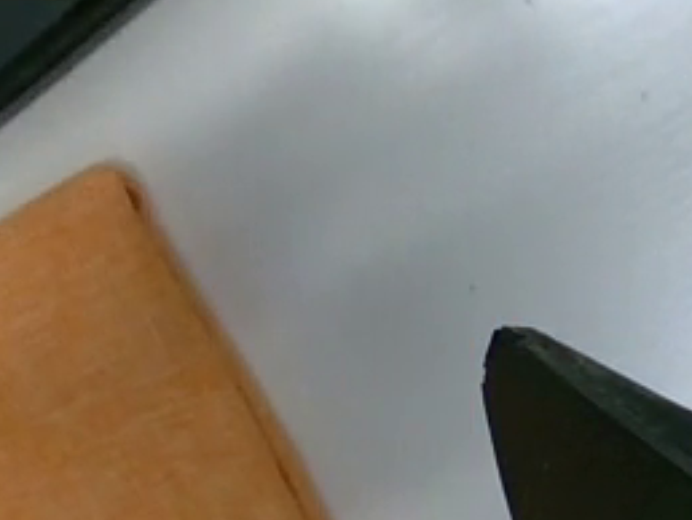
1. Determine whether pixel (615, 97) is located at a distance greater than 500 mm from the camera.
Nope
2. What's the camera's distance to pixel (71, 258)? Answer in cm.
It's 32.4 cm away.
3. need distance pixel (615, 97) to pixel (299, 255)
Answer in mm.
Somewhere around 105 mm.
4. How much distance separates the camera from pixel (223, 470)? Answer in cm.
Approximately 34.3 cm.
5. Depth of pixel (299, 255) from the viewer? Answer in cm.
Around 33.7 cm.
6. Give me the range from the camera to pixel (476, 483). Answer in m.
It's roughly 0.346 m from the lens.
